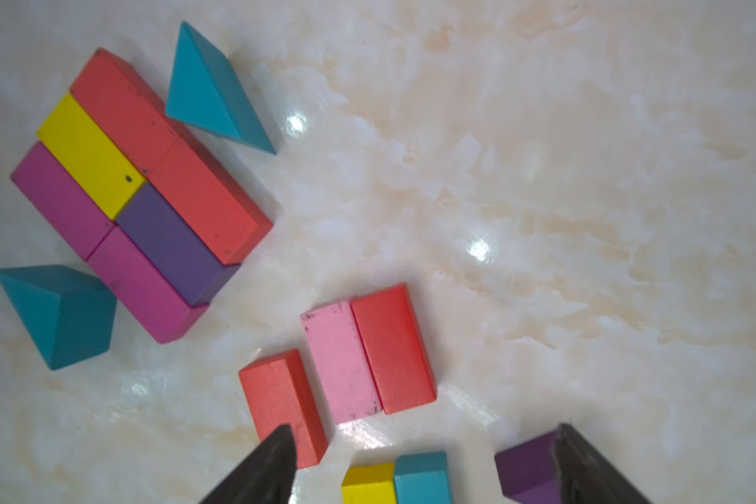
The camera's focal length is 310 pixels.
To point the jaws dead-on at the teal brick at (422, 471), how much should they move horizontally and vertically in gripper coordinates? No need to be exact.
Shift 1 millimeter to the left and 80 millimeters down.
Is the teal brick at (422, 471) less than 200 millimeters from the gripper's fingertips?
Yep.
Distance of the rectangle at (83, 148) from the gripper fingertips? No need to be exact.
It measures 225 millimeters.
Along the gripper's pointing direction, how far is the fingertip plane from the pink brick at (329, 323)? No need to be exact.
75 millimeters in the pointing direction.
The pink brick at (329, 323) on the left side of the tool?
Yep.
